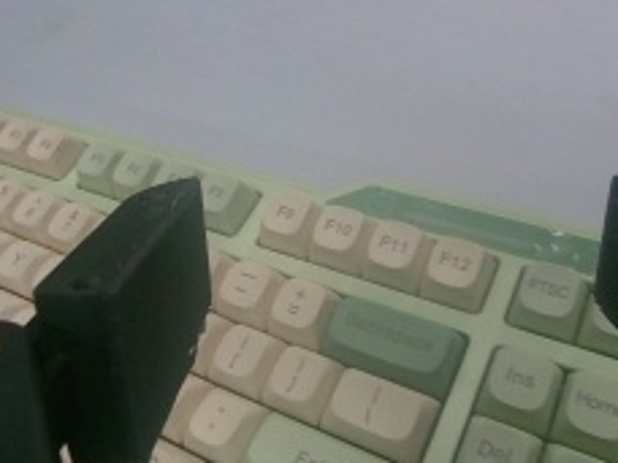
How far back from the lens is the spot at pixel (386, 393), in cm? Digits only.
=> 14.5
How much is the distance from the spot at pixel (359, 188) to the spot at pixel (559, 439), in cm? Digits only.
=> 9.9
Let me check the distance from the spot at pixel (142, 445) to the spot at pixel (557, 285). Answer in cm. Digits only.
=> 11.0
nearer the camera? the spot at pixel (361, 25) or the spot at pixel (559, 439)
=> spot at pixel (559, 439)
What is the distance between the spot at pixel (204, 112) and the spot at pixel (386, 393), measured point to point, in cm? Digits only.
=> 19.0
